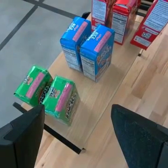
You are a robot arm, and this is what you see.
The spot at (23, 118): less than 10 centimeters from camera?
yes
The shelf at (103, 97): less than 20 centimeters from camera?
no
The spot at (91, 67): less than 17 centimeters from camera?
no
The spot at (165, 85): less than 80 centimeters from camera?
yes
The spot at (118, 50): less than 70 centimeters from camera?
yes
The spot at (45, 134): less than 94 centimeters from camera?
yes
